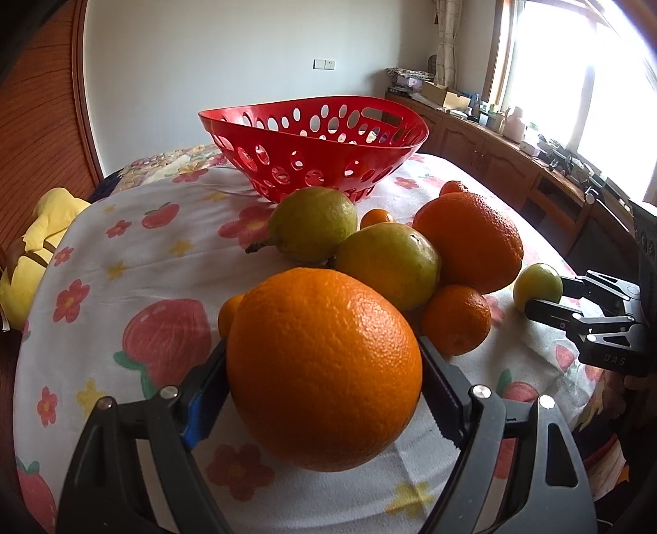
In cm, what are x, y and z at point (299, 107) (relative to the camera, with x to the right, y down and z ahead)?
(-3.9, -24.1, 31.0)

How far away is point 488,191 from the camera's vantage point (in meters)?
0.356

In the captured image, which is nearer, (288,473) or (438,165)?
(288,473)

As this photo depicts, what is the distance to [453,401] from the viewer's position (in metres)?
0.068

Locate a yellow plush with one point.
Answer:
(45, 229)

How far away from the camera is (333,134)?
0.325m

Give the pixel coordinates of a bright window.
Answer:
(575, 77)

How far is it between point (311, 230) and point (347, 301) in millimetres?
97

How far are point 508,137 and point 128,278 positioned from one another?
179.6cm

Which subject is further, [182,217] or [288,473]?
[182,217]

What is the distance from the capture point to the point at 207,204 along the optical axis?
0.255 meters

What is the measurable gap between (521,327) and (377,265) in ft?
0.514

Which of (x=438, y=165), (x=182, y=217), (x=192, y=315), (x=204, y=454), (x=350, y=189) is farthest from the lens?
(x=438, y=165)

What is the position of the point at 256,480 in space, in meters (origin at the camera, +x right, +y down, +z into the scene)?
(-0.036, 0.107, 0.093)

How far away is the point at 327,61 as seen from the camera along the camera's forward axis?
4.814 feet

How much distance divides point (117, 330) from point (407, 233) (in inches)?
8.57

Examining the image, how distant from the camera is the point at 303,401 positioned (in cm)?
6.6

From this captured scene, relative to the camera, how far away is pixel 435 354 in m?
0.094

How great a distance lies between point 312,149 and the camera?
0.516 ft
